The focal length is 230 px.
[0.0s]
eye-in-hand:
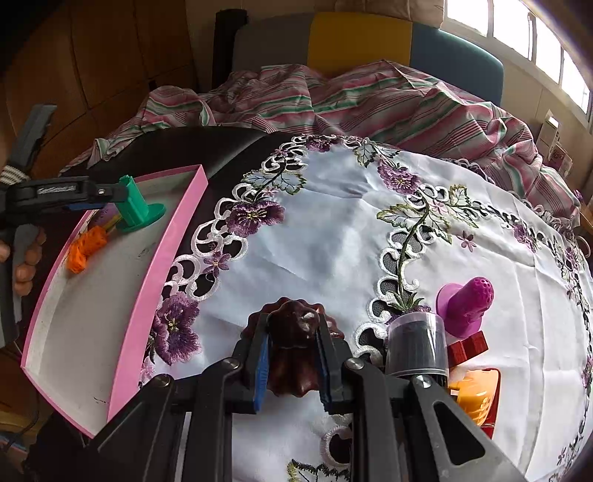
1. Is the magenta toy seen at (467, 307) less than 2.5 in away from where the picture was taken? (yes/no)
no
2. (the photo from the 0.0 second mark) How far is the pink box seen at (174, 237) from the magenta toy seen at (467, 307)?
Roughly 10.5 in in a straight line.
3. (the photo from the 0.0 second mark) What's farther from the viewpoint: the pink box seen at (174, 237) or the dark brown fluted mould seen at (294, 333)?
The pink box is deeper.
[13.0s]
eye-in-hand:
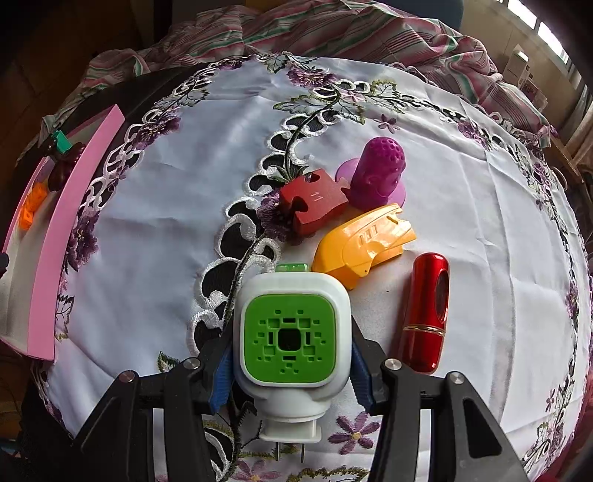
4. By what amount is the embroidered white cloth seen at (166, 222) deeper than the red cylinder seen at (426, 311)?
The gap is 1.6 in.
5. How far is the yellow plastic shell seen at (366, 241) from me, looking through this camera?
It's roughly 4.6 in from the lens.
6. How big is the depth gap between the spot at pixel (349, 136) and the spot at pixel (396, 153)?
2.2 in behind.
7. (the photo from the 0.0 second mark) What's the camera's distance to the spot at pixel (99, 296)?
Approximately 6.9 in.
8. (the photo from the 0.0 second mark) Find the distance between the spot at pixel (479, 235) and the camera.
The depth is 8.4 in.
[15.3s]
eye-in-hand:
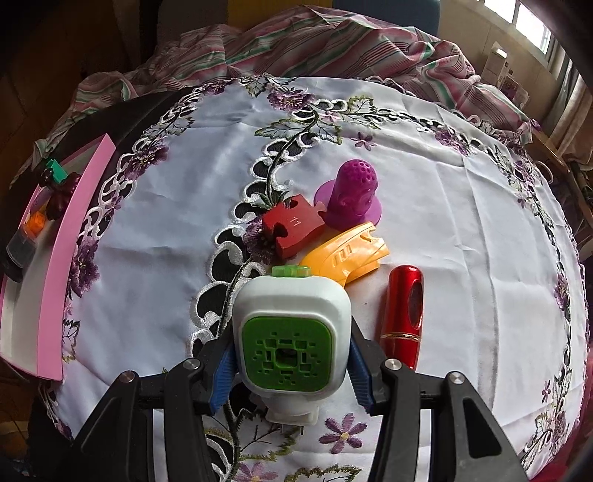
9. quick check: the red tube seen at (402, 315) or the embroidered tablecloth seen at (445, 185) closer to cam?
The red tube is nearer.
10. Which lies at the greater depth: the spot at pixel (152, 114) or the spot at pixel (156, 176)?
The spot at pixel (152, 114) lies farther out.
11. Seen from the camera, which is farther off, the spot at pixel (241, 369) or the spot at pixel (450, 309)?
The spot at pixel (450, 309) is farther.
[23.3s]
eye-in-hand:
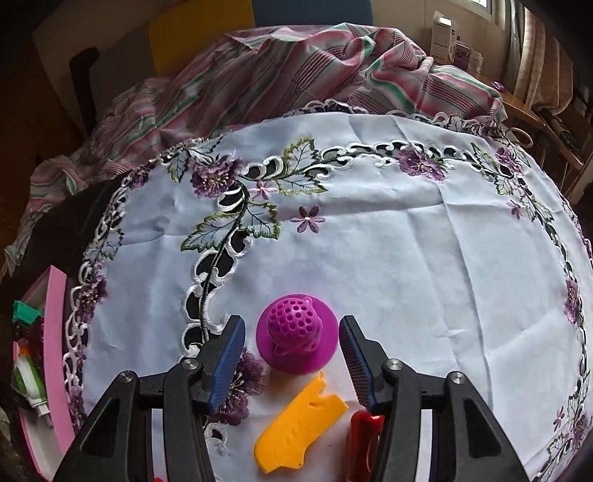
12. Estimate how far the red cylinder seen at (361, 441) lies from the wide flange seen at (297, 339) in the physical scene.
Around 3.0 in.
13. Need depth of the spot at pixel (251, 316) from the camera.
Close to 6.3 in.
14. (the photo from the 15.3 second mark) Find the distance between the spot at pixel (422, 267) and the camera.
I'd say 6.2 in.
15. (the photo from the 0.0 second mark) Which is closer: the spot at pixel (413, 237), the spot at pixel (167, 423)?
Going with the spot at pixel (167, 423).
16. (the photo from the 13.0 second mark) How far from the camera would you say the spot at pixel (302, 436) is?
Somewhere near 3.0 in.
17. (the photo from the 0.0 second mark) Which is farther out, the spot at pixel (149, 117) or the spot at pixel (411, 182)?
The spot at pixel (149, 117), it's more distant.
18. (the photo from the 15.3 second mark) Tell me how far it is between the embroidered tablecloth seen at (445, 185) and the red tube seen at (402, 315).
About 6.6 in, straight-line.
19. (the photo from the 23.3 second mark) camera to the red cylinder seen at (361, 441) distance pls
3.8 in, roughly.
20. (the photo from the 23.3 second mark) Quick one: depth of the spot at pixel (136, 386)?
It's roughly 2.3 in from the lens.
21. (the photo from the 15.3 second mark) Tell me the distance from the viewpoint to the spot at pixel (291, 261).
Around 6.3 in.
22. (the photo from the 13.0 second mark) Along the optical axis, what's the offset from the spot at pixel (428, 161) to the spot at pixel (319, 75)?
Estimated 2.0 in.
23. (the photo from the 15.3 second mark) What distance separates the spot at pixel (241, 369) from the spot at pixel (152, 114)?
My estimate is 15.4 in.
